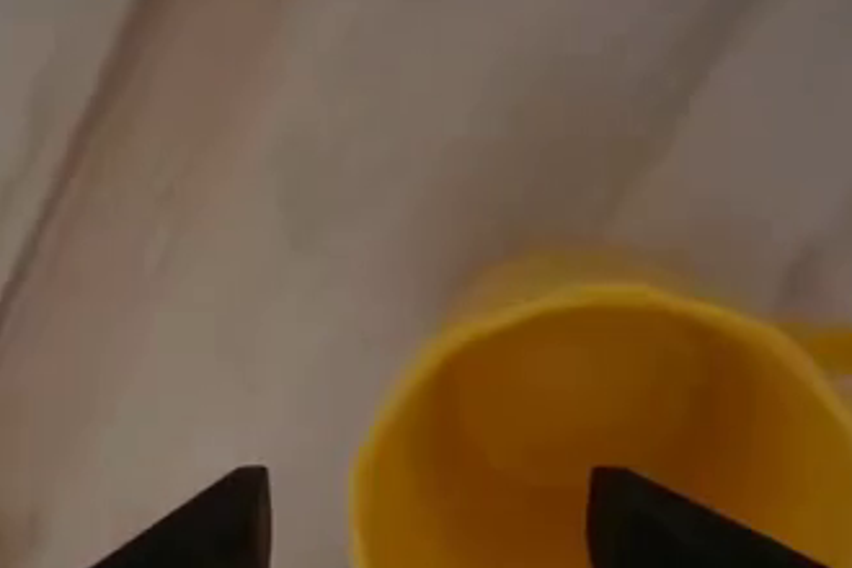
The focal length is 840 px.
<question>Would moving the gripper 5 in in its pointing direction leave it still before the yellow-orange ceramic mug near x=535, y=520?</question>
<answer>nope</answer>
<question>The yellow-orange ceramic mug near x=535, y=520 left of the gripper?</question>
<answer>nope</answer>
